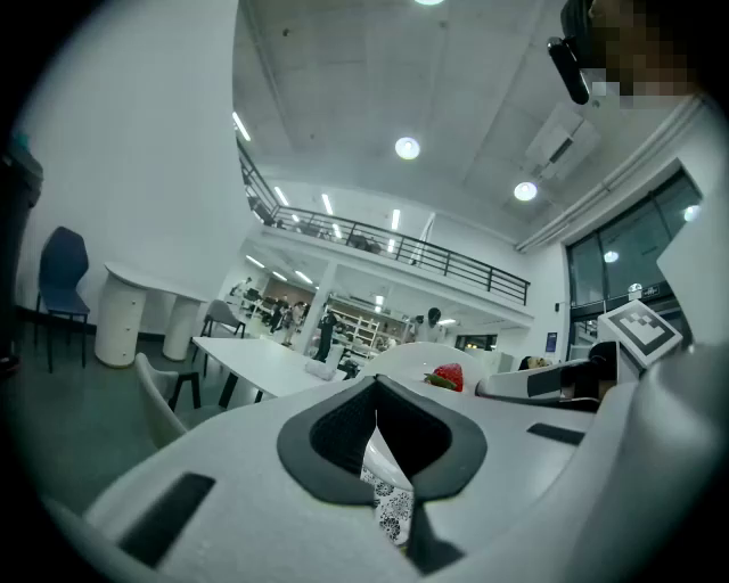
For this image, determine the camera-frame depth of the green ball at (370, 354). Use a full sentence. I don't see the green ball anywhere in the frame.
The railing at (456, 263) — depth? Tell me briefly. Somewhere near 4.3m.
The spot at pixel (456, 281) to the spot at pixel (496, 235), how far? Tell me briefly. Somewhere around 2.4m.
